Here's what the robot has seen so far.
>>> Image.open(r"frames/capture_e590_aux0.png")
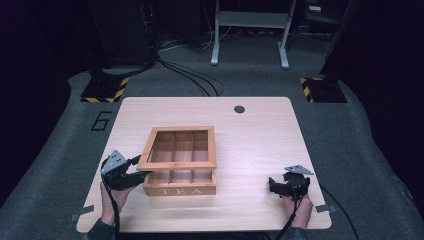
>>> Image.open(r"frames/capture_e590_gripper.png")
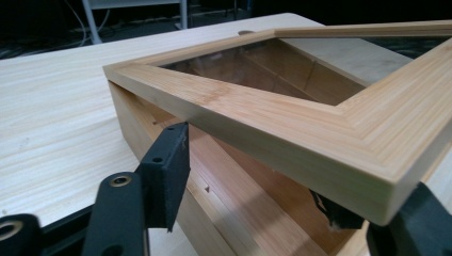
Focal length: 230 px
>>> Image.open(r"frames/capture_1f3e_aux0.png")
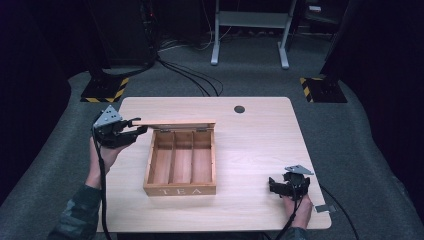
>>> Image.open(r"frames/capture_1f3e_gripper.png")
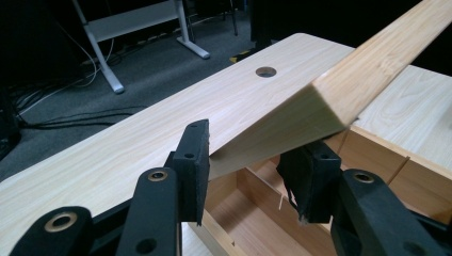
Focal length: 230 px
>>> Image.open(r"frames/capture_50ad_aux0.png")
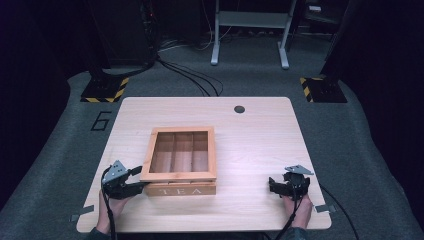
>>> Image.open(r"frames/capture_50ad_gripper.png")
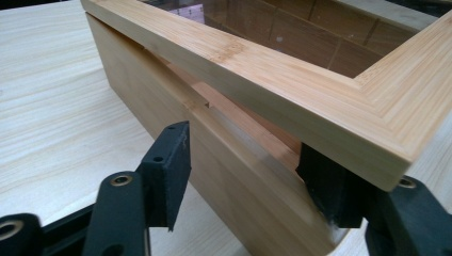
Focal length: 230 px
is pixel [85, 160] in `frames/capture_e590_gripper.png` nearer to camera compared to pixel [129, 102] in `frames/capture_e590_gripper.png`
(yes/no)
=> No
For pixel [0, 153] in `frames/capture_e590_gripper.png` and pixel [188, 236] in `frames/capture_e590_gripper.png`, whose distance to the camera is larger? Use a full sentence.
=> Of pixel [0, 153] in `frames/capture_e590_gripper.png` and pixel [188, 236] in `frames/capture_e590_gripper.png`, the camera is farther from pixel [0, 153] in `frames/capture_e590_gripper.png`.
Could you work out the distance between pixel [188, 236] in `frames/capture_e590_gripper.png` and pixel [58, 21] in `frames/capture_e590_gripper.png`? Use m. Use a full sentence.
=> The direct distance between pixel [188, 236] in `frames/capture_e590_gripper.png` and pixel [58, 21] in `frames/capture_e590_gripper.png` works out to 1.932 meters.
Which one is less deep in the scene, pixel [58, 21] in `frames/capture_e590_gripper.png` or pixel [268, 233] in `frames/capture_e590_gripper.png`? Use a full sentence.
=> In the comparison between pixel [58, 21] in `frames/capture_e590_gripper.png` and pixel [268, 233] in `frames/capture_e590_gripper.png`, the closer to the camera is pixel [268, 233] in `frames/capture_e590_gripper.png`.
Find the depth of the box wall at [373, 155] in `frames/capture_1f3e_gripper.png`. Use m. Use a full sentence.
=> The camera's distance to the box wall at [373, 155] in `frames/capture_1f3e_gripper.png` comes out to 0.289 meters.
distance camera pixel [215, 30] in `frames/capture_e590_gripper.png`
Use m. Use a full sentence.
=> Seen from the camera, pixel [215, 30] in `frames/capture_e590_gripper.png` lies at a depth of 0.538 meters.
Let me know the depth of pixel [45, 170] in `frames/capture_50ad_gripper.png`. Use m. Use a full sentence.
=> As far as I can tell, pixel [45, 170] in `frames/capture_50ad_gripper.png` is 0.169 meters from the camera.
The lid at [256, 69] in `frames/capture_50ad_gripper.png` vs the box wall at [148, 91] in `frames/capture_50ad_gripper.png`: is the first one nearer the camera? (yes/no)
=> Yes
